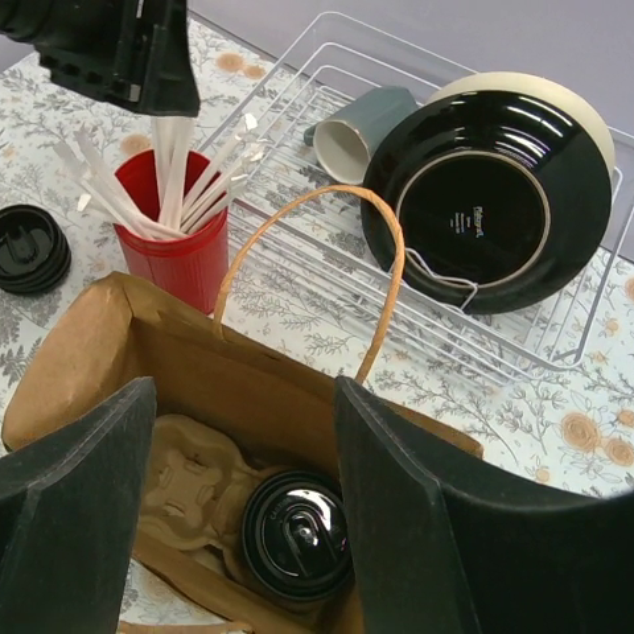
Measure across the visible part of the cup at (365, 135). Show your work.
Actual size ≈ 12.6 cm
Edge pixels: (321, 165), (415, 102)
Apparent size = sqrt((415 - 321)^2 + (165 - 102)^2) = 113 px
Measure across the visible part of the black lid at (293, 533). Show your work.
Actual size ≈ 8.6 cm
Edge pixels: (285, 472), (303, 600)
Apparent size = sqrt((303 - 285)^2 + (600 - 472)^2) = 129 px
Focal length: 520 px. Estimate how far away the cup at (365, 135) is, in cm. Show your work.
Depth = focal length * actual size / apparent size = 520 * 12.6 / 113 = 58.0 cm
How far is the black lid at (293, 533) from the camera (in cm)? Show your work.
Depth = focal length * actual size / apparent size = 520 * 8.6 / 129 = 34.7 cm
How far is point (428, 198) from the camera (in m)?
0.488
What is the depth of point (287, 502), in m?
0.374
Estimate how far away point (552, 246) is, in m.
0.460
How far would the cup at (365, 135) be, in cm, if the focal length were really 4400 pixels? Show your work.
Depth = focal length * actual size / apparent size = 4400 * 12.6 / 113 = 490.6 cm
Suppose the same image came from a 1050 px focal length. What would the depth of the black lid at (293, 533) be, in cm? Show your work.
Depth = focal length * actual size / apparent size = 1050 * 8.6 / 129 = 70.0 cm
